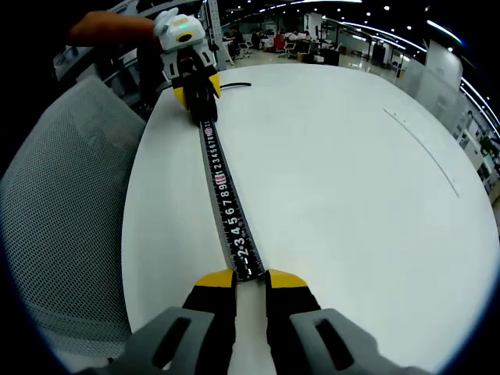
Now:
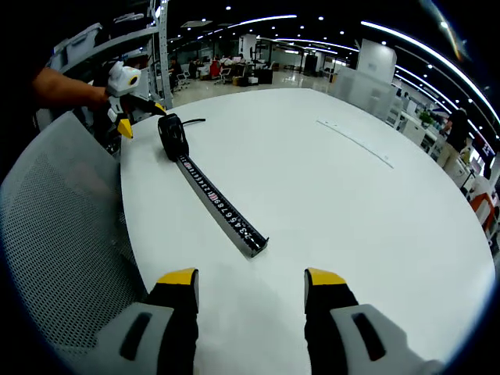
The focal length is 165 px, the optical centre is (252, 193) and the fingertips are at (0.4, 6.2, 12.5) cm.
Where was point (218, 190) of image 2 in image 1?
[229, 171]
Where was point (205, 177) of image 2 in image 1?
[220, 151]
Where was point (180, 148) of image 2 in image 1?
[206, 111]
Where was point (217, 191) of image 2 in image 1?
[228, 172]
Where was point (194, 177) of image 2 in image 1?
[208, 148]
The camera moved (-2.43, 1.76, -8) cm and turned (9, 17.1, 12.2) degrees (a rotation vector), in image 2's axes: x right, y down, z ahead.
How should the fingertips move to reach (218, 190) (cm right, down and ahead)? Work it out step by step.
In image 1: (229, 171)
Lens distortion: small
With the camera's turn undone = (229, 171) rotated by (-9, -17.1, -12.2) degrees = (174, 208)
Parallax in x = 174 - 218 = -44 px
Pixels from centre = 174 - 252 = -78 px
Depth = (focal length * move right - pixels from centre * move ahead) / parallax = (165 * (-2.43) - (-78) * (-8)) / (-44) = (-400.95 - 624) / (-44) = -1024.95 / (-44) = 23.3 cm
Right of the camera = (x - centre x) * depth / focal length = (218 - 252) * 23.3 / 165 = -4.8 cm
Down from the camera = (y - centre y) * depth / focal length = (190 - 193) * 23.3 / 165 = -0.4 cm
From the fingertips = (right, down, depth) - fingertips = (-4.8, -0.4, 23.3) - (0.4, 6.2, 12.5) = (-5.2, -6.6, 10.8) cm
Is that point where the fingertips would close? no
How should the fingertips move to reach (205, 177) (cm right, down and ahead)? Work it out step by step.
In image 1: (220, 151)
Lens distortion: small
With the camera's turn undone = (220, 151) rotated by (-9, -17.1, -12.2) degrees = (159, 188)
Parallax in x = 159 - 205 = -46 px
Pixels from centre = 159 - 252 = -93 px
Depth = (focal length * move right - pixels from centre * move ahead) / parallax = (165 * (-2.43) - (-93) * (-8)) / (-46) = (-400.95 - 744) / (-46) = -1144.95 / (-46) = 24.9 cm
Right of the camera ≈ -7.3 cm
Down from the camera ≈ -2.4 cm
From the fingertips = (right, down, depth) - fingertips = (-7.3, -2.4, 24.9) - (0.4, 6.2, 12.5) = (-7.7, -8.6, 12.4) cm
Is that point where the fingertips would close? no
